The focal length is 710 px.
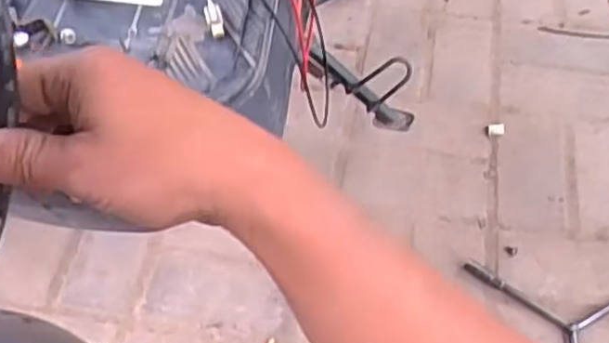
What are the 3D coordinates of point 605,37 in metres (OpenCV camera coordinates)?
(0.462, -0.205, 1.071)

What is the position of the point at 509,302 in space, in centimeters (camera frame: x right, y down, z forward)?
(23.0, 14.7, 79.1)

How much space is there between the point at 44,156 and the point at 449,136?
0.74 m

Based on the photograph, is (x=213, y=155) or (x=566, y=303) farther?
(x=566, y=303)

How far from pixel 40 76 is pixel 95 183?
5.4 cm

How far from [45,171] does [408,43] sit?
852 millimetres

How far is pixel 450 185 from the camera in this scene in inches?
35.94

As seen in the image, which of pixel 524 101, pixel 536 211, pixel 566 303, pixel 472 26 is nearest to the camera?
pixel 566 303

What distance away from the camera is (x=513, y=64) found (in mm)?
1040

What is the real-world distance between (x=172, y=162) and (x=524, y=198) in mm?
704

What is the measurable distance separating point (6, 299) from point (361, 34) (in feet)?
2.03

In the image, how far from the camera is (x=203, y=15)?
62.0cm

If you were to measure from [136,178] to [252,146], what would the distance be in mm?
46

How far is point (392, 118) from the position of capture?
88.0 centimetres

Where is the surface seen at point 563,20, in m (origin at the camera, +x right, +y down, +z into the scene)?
(0.401, -0.233, 1.085)

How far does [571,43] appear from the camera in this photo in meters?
1.06

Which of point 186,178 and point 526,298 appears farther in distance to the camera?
point 526,298

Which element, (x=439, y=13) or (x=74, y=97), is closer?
(x=74, y=97)

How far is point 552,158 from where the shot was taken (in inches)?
36.56

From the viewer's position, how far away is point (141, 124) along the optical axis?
0.894ft

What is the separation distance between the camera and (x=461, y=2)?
113.8cm

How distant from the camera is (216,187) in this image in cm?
27.0

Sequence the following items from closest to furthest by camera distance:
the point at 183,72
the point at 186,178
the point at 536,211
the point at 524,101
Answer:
the point at 186,178, the point at 183,72, the point at 536,211, the point at 524,101
